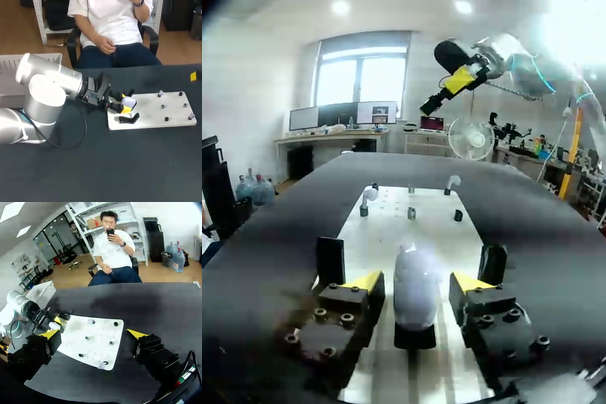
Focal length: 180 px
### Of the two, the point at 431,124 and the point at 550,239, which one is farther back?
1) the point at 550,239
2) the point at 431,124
2) the point at 431,124

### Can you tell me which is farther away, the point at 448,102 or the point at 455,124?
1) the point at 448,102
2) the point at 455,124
1) the point at 448,102

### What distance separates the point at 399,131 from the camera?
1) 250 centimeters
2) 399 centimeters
1) 250 centimeters

